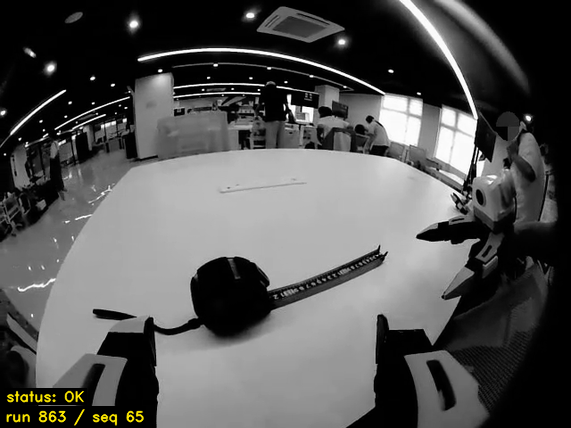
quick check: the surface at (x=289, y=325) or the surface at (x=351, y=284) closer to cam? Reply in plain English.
In this photo, of the surface at (x=289, y=325) and the surface at (x=351, y=284), the one closer to the camera is the surface at (x=289, y=325).
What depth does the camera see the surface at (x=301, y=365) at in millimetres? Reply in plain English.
The surface at (x=301, y=365) lies at roughly 168mm from the camera.
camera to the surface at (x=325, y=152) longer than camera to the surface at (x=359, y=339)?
Yep
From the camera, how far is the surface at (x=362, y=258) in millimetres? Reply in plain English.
From the lens, the surface at (x=362, y=258) is about 307mm away.
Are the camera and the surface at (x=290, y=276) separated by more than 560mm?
Nope
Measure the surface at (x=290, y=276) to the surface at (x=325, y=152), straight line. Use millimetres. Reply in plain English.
The actual distance between the surface at (x=290, y=276) and the surface at (x=325, y=152) is close to 1102mm.
